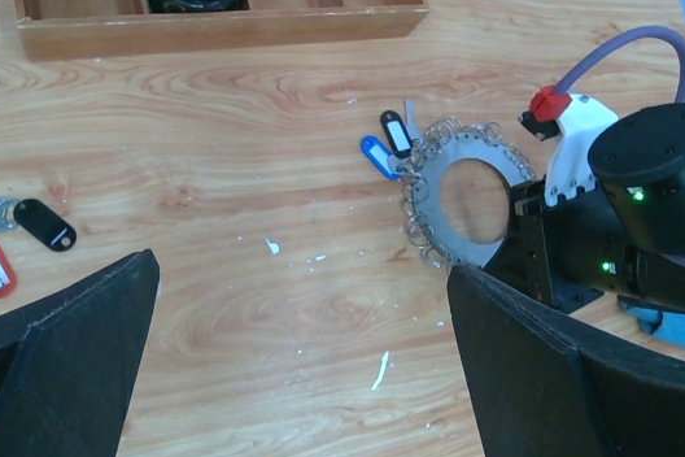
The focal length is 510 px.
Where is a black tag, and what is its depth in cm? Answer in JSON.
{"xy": [51, 230], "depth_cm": 36.4}
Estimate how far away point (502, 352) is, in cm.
10.9
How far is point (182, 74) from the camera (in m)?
0.429
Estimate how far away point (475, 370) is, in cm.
12.6
